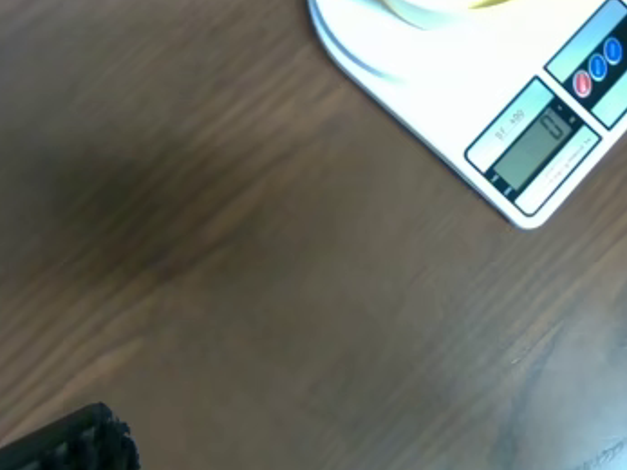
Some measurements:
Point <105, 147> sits thirty-nine centimetres from the camera.
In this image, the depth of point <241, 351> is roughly thirty-five centimetres.
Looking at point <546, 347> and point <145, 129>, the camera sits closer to point <546, 347>.
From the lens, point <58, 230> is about thirty-eight centimetres away.
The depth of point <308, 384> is thirty-four centimetres.
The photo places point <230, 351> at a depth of thirty-five centimetres.
